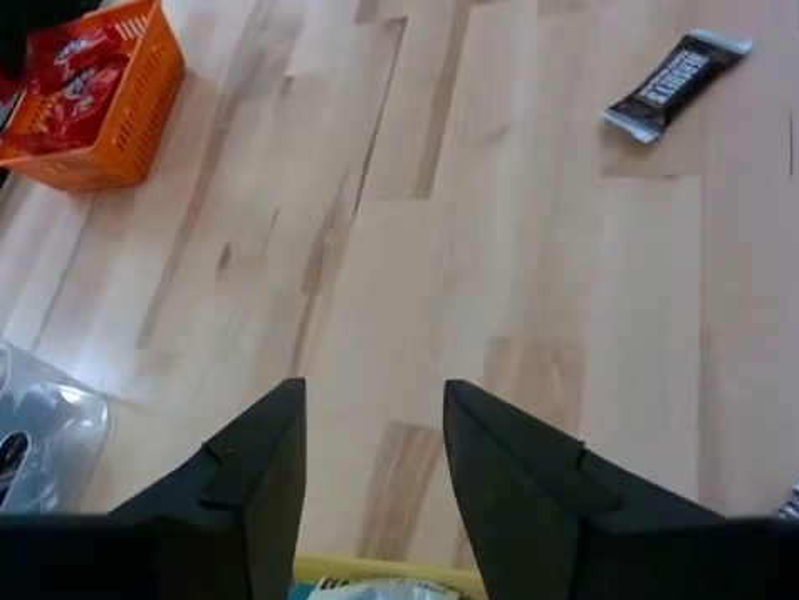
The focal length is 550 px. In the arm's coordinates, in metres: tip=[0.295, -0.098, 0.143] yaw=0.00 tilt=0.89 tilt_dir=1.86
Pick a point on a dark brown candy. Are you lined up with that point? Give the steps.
Dark brown candy: pixel (709, 52)
Spot straight below the gripper: (466, 508)
Offset right in the image ≈ 0.151 m
Offset up in the image ≈ 0.215 m
Image right, in the arm's axes = (cos(yaw), sin(yaw)) = (cos(0.00), sin(0.00)) = (1.000, 0.000)
Image up, in the arm's axes = (-sin(yaw), cos(yaw)) = (0.000, 1.000)
Move = offset right · image right + offset up · image up = 0.151 · (1.000, 0.000) + 0.215 · (0.000, 1.000) = (0.151, 0.215) m
Goal = tip + move = (0.295, -0.098) + (0.151, 0.215) = (0.446, 0.117) m
Distance to move = √(0.151² + 0.215²) = 0.263 m
Lined up (within 0.02 m)? 0.263 ≥ 0.02, so no
